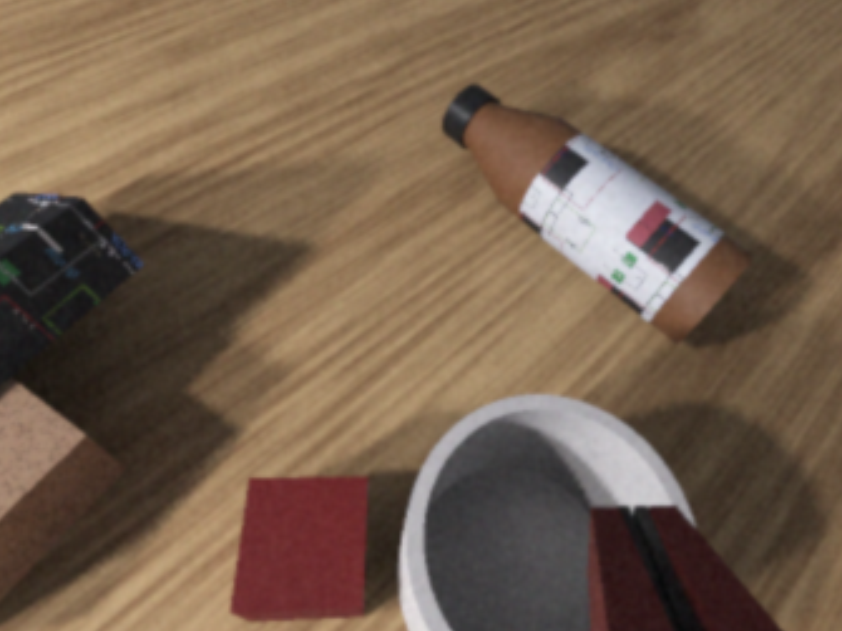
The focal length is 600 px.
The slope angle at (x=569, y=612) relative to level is 0 degrees.
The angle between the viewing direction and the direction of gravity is 29 degrees.
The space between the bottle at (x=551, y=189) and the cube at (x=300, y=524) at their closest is 13 cm.
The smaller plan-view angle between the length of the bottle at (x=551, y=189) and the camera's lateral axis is 46 degrees.
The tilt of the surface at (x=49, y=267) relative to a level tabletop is 56 degrees.
